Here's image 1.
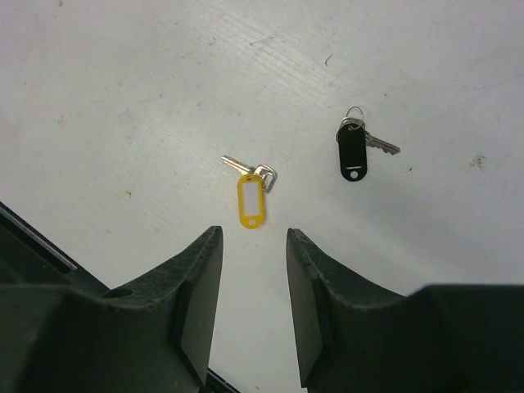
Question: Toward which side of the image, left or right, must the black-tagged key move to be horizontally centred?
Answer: Left

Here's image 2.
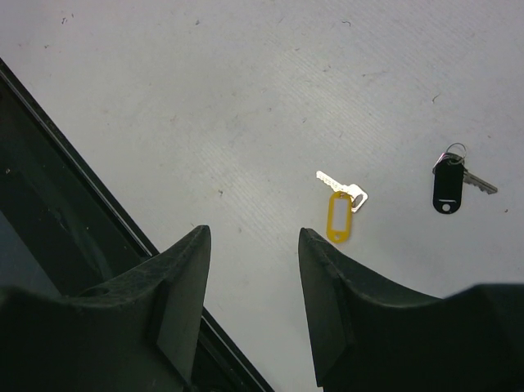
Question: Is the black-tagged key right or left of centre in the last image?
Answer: Right

